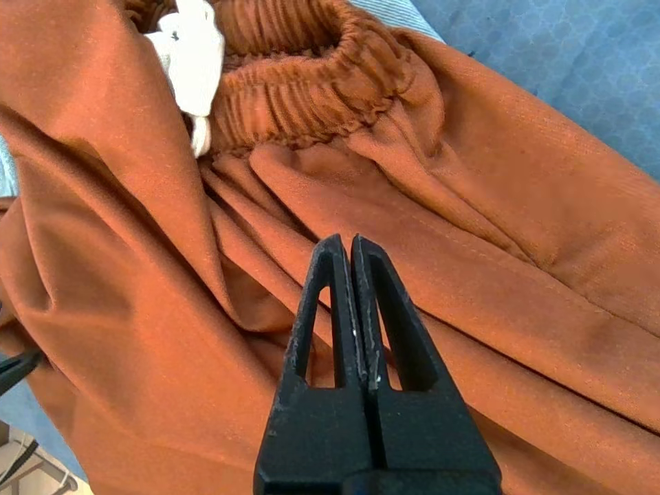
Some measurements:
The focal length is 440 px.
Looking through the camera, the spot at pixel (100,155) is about 0.19 m away.
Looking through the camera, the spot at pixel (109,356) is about 0.23 m away.
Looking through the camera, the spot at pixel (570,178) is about 0.16 m away.
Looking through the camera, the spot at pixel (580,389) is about 0.16 m away.
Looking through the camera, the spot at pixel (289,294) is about 0.18 m away.
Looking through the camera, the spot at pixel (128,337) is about 0.22 m away.
